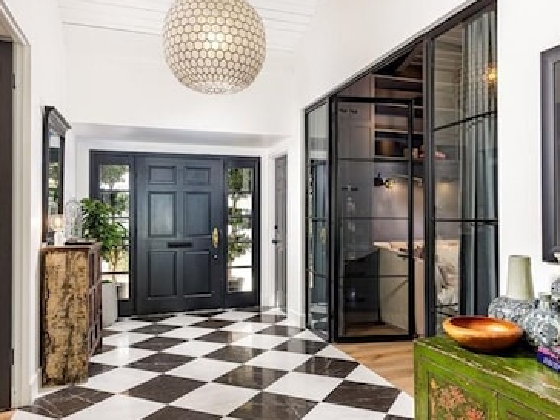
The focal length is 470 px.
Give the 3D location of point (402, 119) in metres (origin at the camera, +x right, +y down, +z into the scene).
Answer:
(1.17, -0.87, 4.52)

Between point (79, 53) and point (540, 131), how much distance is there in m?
4.34

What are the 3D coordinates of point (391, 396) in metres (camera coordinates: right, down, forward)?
(0.74, 1.23, 3.11)

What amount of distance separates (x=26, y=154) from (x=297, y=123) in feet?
9.31

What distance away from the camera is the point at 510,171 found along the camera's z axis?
2.19 meters

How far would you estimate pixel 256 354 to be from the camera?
4049mm

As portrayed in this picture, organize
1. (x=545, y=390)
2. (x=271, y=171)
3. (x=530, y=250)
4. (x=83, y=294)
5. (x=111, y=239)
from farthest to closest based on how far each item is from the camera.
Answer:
(x=271, y=171) → (x=111, y=239) → (x=83, y=294) → (x=530, y=250) → (x=545, y=390)

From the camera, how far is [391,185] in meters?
4.57

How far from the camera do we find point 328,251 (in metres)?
4.44

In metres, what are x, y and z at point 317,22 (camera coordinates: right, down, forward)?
(0.38, -1.88, 4.74)

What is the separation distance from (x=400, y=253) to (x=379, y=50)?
76.8 inches

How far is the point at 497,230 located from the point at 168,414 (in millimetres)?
2138

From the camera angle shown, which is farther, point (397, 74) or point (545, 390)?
point (397, 74)

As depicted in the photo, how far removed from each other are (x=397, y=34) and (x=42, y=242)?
9.54 feet

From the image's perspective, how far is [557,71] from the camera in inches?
74.7

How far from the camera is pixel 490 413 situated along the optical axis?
4.93ft

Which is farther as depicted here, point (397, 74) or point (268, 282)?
point (268, 282)

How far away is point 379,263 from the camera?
463 centimetres

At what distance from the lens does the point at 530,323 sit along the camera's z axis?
166cm

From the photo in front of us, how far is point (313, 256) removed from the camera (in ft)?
16.0

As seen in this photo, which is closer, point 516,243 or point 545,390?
point 545,390

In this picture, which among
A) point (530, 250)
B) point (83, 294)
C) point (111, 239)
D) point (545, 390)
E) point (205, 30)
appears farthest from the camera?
point (111, 239)

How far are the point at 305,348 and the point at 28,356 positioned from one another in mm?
2232
